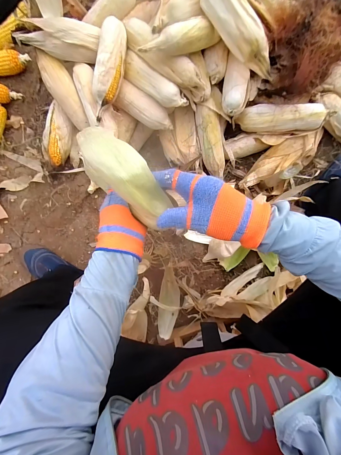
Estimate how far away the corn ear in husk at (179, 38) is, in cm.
50.5
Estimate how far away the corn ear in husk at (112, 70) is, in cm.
55.2
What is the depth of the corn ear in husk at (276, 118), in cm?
59.9
